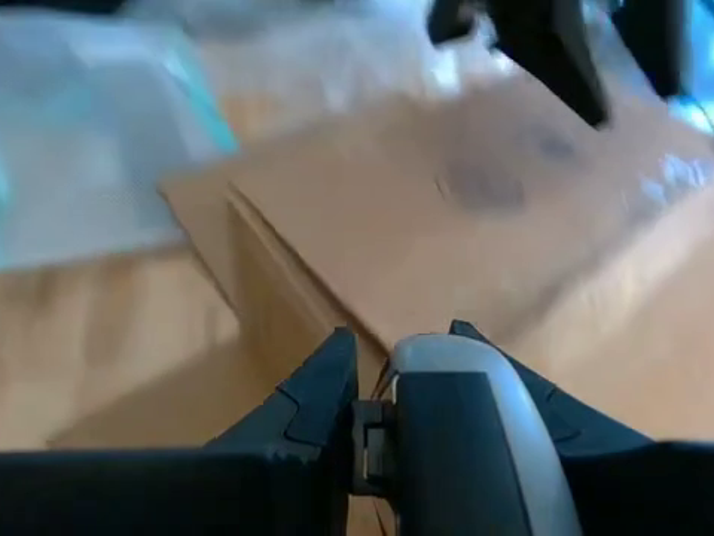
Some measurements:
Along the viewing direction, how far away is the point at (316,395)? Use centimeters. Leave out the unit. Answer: 7.2
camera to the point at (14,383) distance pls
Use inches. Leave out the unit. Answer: 13.6
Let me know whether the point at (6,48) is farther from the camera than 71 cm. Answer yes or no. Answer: no
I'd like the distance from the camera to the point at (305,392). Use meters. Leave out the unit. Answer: 0.073
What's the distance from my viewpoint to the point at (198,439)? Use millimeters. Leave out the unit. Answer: 340
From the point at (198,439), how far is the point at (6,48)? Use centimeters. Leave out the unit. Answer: 43.8
